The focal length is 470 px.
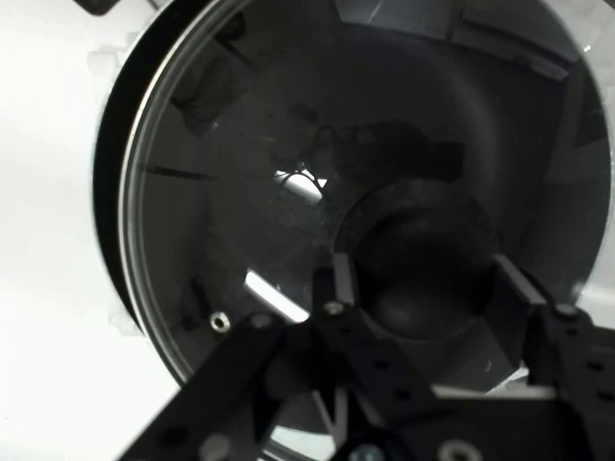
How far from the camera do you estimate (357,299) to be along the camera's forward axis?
0.135 metres

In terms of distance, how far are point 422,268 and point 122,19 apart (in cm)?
27.5

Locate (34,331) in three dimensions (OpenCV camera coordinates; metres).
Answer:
(-0.218, 0.081, 0.389)

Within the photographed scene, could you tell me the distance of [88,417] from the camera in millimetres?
411

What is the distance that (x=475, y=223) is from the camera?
16.0 centimetres

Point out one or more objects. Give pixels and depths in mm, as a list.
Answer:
- knob (416, 264): 156 mm

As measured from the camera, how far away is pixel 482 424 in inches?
3.44

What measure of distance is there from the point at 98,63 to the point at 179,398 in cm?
30.0

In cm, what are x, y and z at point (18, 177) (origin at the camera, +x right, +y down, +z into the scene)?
(-20.9, -3.8, 35.3)

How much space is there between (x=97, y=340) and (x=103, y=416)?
7.3 centimetres

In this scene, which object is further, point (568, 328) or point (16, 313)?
point (16, 313)

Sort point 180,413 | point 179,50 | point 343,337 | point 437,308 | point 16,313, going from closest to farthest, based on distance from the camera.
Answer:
point 180,413
point 343,337
point 437,308
point 179,50
point 16,313

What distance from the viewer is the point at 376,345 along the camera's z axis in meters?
0.102

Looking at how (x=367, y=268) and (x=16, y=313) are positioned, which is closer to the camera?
(x=367, y=268)

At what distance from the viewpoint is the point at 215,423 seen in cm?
8.6

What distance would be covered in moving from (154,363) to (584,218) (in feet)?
1.094

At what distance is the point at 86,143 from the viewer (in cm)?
34.5

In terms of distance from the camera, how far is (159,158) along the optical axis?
0.225 metres
